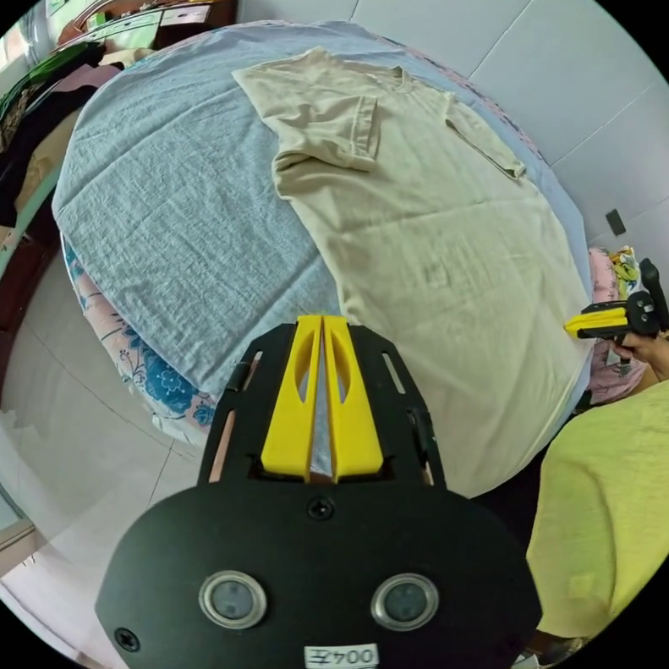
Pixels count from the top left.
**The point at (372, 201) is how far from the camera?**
26.2 cm

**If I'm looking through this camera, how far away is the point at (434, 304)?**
26.7 cm

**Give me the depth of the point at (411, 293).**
26.0 cm

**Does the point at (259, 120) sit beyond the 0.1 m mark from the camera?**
Yep

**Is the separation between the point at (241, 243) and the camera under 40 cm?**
Yep

